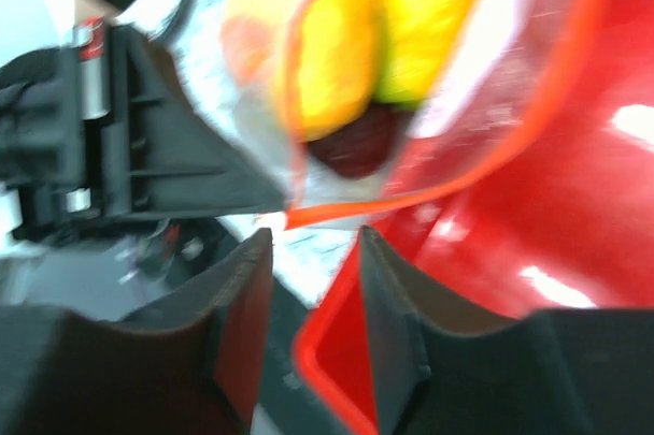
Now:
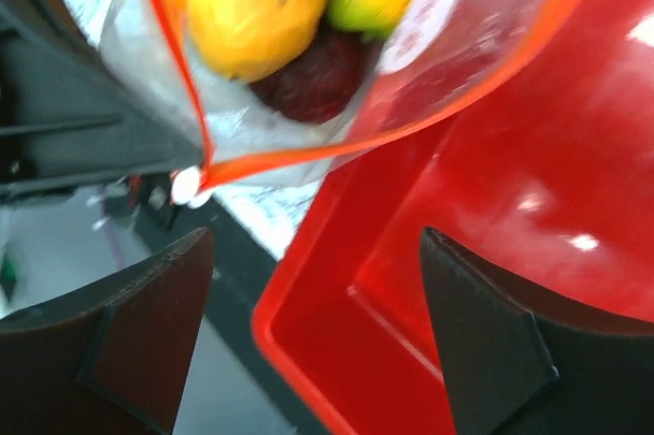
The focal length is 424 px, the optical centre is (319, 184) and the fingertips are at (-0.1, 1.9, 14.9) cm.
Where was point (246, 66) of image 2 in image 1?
[316, 128]
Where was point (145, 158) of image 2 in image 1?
[238, 203]
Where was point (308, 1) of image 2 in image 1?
[364, 83]
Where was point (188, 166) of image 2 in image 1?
[274, 211]
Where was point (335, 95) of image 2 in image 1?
[377, 155]
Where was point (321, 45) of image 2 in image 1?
[368, 116]
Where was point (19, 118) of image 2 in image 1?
[149, 165]
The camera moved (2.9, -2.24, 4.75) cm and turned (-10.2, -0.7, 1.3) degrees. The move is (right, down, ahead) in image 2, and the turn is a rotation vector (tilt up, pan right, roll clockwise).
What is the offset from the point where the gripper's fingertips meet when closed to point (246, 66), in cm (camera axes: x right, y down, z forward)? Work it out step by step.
In image 1: (316, 128)
Lens distortion: small
Corrected for the turn = (316, 128) rotated by (10.2, 0.7, -1.3) degrees = (319, 49)
Parallax in x = 319 - 246 = 73 px
Pixels from centre = 319 - 319 = 0 px
Depth = (focal length * move right - pixels from centre * move ahead) / parallax = (424 * 2.9 - 0 * 4.75) / 73 = (1229.6 - 0) / 73 = 1229.6 / 73 = 16.8 cm
Right of the camera = (x - centre x) * depth / focal length = (246 - 319) * 16.8 / 424 = -2.9 cm
Down from the camera = (y - centre y) * depth / focal length = (66 - 184) * 16.8 / 424 = -4.7 cm
Offset = (right, down, depth) - fingertips = (-2.9, -4.7, 16.8) - (-0.1, 1.9, 14.9) = (-2.8, -6.6, 1.9) cm
Would the fingertips close on that exact spot? no
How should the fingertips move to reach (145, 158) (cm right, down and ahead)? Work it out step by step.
In image 1: (238, 203)
Lens distortion: small
Corrected for the turn = (238, 203) rotated by (10.2, 0.7, -1.3) degrees = (242, 129)
Parallax in x = 242 - 145 = 97 px
Pixels from centre = 242 - 319 = -77 px
Depth = (focal length * move right - pixels from centre * move ahead) / parallax = (424 * 2.9 - (-77) * 4.75) / 97 = (1229.6 - (-365.75)) / 97 = 1595.35 / 97 = 16.4 cm
Right of the camera = (x - centre x) * depth / focal length = (145 - 319) * 16.4 / 424 = -6.7 cm
Down from the camera = (y - centre y) * depth / focal length = (158 - 184) * 16.4 / 424 = -1.0 cm
Offset = (right, down, depth) - fingertips = (-6.7, -1.0, 16.4) - (-0.1, 1.9, 14.9) = (-6.6, -2.9, 1.5) cm
Would the fingertips close on that exact spot? no
